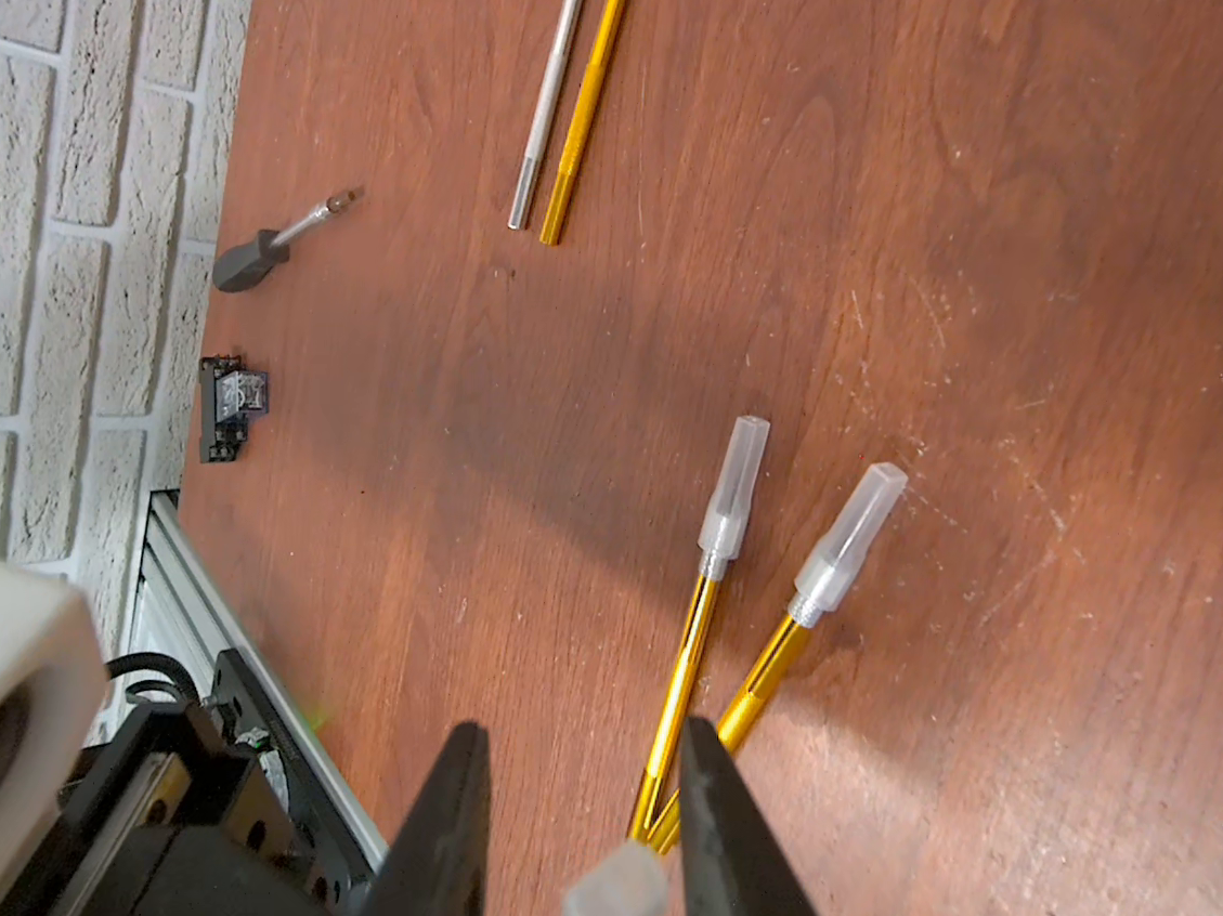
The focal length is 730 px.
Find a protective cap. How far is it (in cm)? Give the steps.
Position in the image: (841, 553)
Edge pixels: (798, 621), (895, 466)
Size in pixels = sqrt((895 - 798)^2 + (621 - 466)^2) = 183 px
Physical size: about 4.9 cm
Depth = focal length * physical size / size in pixels = 730 * 4.9 / 183 = 19.5 cm
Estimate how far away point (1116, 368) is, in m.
0.160
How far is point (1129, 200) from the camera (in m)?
0.160
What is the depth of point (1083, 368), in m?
0.164
